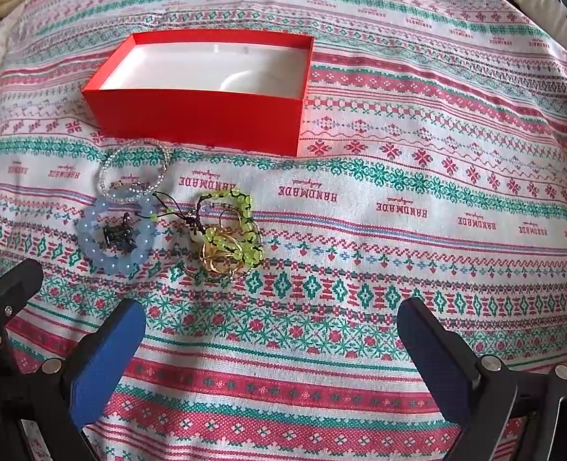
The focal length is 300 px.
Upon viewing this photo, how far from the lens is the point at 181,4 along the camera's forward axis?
13.87 inches

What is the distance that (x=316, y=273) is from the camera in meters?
0.206

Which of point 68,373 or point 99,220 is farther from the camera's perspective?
point 99,220

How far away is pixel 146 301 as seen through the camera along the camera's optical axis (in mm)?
181

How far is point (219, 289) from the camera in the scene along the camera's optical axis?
196 mm

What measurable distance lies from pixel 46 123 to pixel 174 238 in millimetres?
215

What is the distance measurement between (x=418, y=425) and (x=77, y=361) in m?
0.199

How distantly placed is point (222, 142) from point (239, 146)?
0.049ft

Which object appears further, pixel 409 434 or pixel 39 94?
pixel 39 94

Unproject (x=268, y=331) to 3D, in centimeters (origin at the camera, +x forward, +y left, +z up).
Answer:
(17.3, 0.9, -6.1)

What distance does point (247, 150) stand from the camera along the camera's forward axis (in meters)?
0.248

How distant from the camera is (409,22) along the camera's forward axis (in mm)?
351

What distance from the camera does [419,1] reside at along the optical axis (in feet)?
1.166

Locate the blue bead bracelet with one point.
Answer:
(116,235)

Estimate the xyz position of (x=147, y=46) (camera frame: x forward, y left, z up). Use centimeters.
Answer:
(25.1, 14.5, 19.5)

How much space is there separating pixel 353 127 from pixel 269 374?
223 mm

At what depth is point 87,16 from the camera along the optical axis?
35.3cm

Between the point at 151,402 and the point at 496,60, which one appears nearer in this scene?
the point at 151,402
